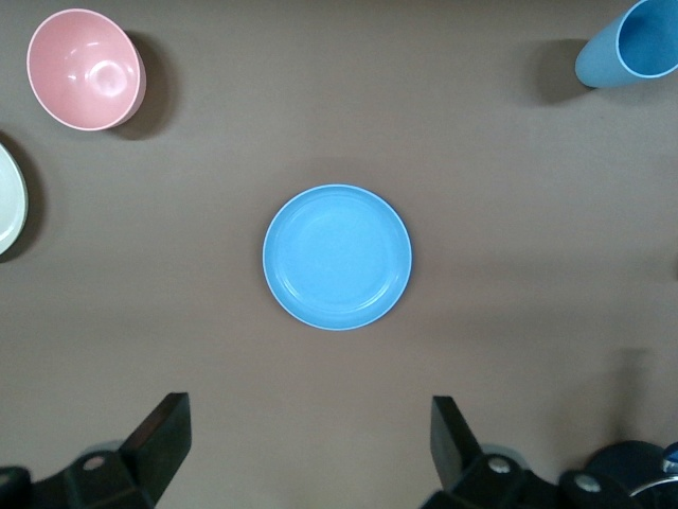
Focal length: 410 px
I'd like to know the distance between pixel column 304, row 462 and pixel column 22, row 182. I need it in cm. Number only.

56.5

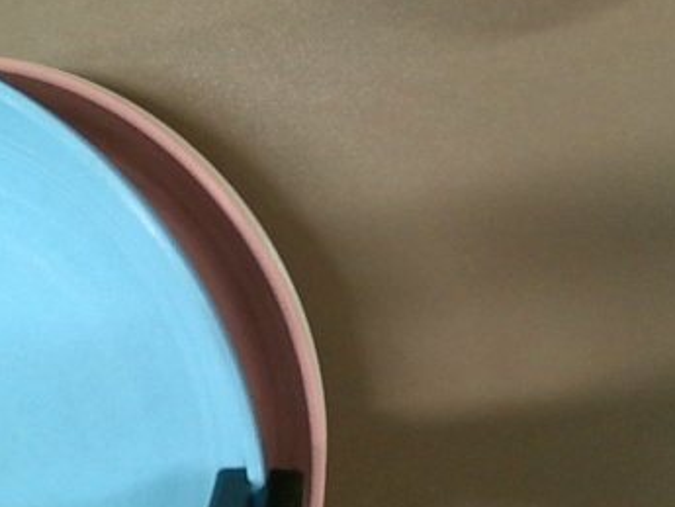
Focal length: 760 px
I'd like to know the distance between pixel column 108, row 259 and pixel column 627, row 300. I need it in cm. Number only.

13.3

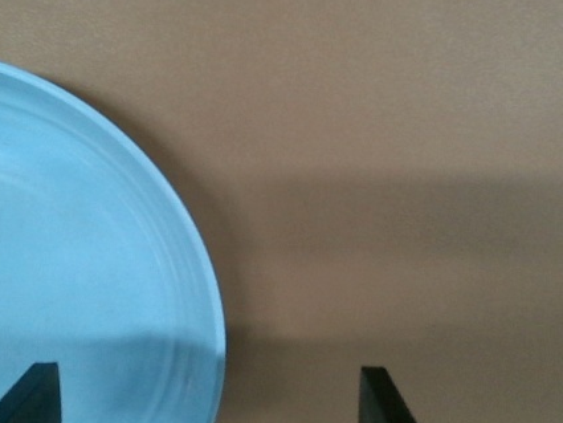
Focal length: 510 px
I'd like to know the distance between pixel column 500, row 112 and pixel column 322, row 110. I need it in cm. Number only.

6.6

